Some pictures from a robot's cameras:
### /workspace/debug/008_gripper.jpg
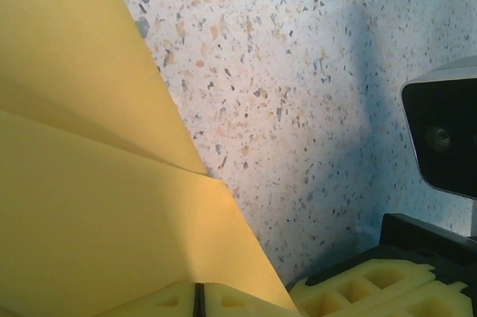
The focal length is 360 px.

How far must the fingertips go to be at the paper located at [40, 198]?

50 millimetres in a straight line.

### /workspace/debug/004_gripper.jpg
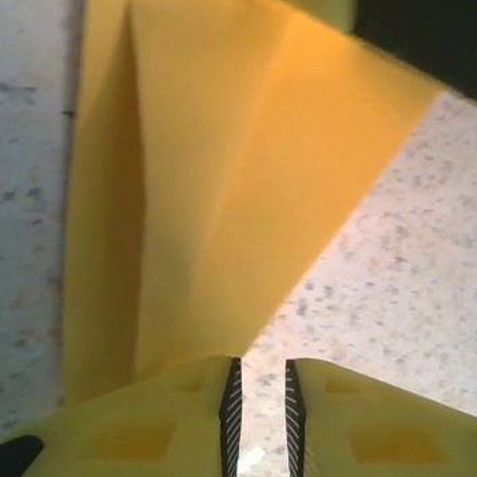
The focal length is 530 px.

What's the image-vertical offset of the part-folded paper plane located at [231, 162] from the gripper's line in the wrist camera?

About 26 millimetres up.

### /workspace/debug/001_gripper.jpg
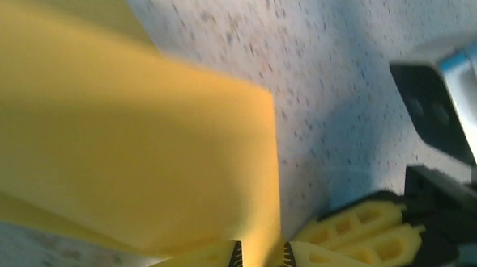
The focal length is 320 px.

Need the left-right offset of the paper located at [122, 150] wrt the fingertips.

Estimate: 40 millimetres to the left.

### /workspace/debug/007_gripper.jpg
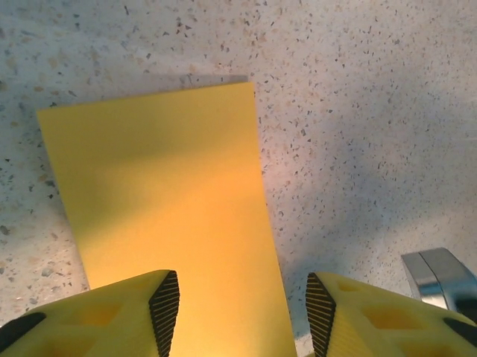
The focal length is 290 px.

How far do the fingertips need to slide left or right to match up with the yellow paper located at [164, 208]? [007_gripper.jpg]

About 36 millimetres to the left, I think.

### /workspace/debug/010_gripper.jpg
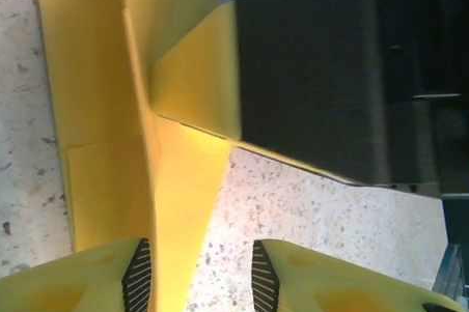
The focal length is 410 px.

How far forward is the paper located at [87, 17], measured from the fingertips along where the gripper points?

Close to 63 millimetres.

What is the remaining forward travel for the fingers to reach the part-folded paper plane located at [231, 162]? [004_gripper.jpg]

35 millimetres in the pointing direction.

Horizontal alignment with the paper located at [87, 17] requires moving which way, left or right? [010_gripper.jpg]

Hmm, left.

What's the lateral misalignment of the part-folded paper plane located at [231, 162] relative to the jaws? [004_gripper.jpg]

Roughly 7 millimetres to the left for the part-folded paper plane located at [231, 162].

